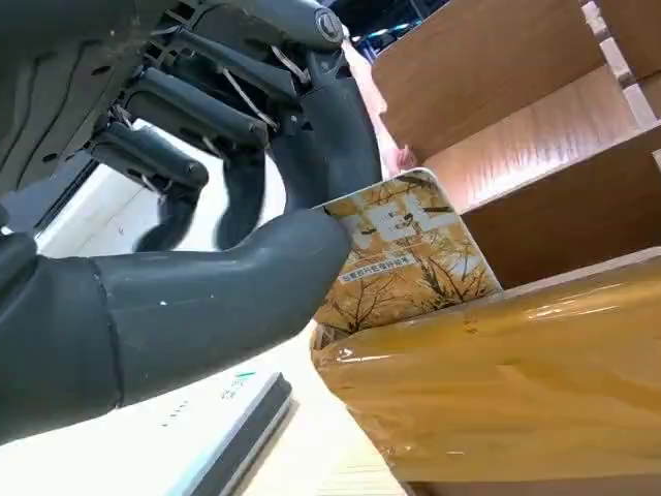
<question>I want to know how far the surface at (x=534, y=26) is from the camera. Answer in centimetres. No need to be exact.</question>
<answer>21</answer>
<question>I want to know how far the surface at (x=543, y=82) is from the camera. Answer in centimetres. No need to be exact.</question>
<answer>22</answer>
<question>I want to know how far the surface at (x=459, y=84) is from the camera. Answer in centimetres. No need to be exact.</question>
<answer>23</answer>
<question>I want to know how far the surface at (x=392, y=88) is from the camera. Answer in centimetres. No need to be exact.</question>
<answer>24</answer>
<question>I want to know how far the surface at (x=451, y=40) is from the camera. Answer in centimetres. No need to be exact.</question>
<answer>22</answer>
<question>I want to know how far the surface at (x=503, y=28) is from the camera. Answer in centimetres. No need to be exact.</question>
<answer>21</answer>
